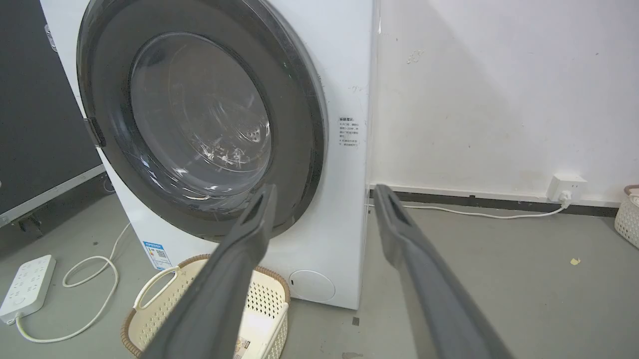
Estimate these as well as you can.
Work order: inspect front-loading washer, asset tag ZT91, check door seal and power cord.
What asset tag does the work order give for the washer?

ZT91

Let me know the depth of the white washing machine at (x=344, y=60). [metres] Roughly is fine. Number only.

0.34

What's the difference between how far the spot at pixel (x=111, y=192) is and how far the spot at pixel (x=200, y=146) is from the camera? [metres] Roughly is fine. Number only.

0.70

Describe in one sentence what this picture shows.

A robot gripper's two dark fingers reach toward a white front-loading washing machine on a grey floor, with a beige basket in front of it and a power strip lying to the left.

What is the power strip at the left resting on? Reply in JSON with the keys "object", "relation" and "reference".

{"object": "power strip", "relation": "on", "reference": "floor"}

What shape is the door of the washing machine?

Round

